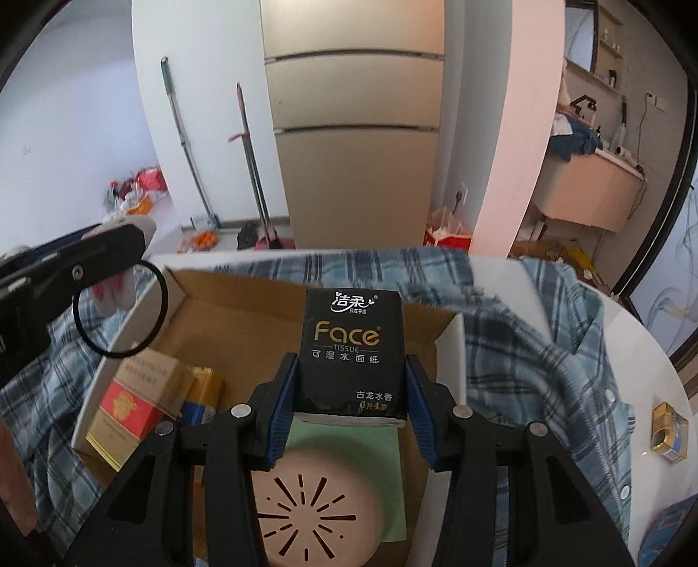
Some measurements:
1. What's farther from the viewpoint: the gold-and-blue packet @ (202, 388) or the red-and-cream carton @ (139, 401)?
gold-and-blue packet
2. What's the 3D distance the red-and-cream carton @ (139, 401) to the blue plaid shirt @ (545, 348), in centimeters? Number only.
26.5
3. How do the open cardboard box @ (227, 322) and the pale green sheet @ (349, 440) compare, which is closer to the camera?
pale green sheet
